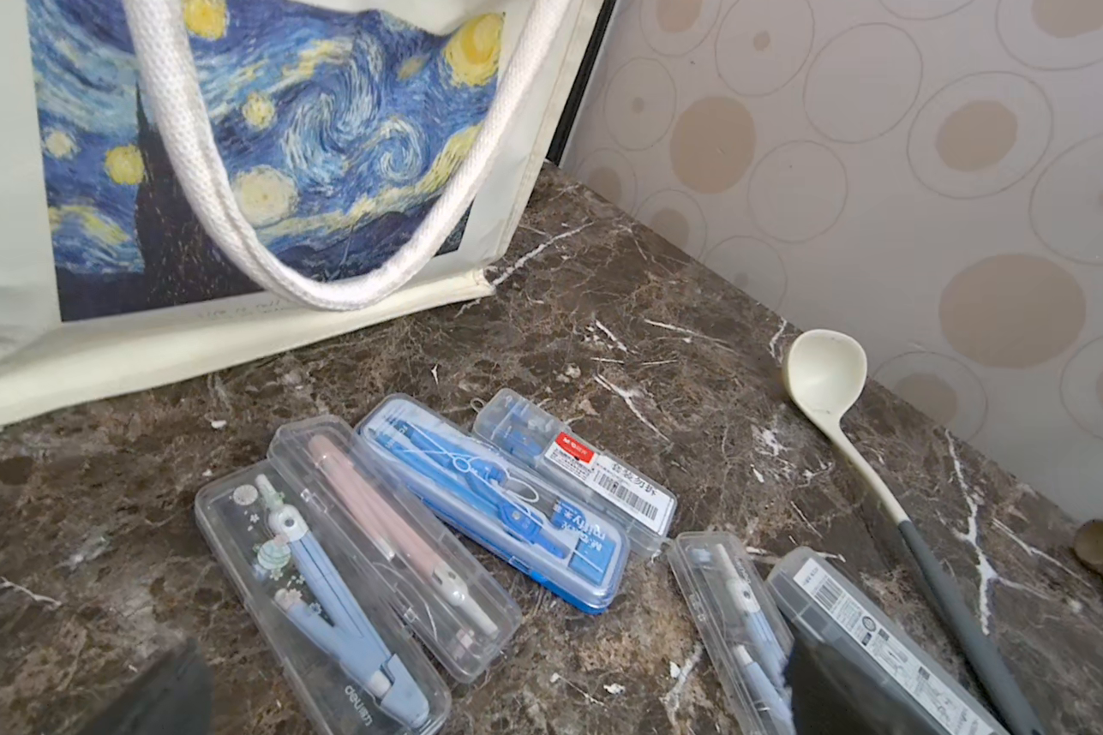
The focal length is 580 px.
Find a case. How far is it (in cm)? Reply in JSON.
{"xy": [482, 492], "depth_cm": 30.9}
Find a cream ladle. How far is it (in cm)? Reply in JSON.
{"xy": [825, 363], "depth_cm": 48.2}
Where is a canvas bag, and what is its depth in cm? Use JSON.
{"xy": [20, 253], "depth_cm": 21.8}
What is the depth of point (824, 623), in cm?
30.6
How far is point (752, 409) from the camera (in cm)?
46.7
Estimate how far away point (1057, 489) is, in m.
0.553
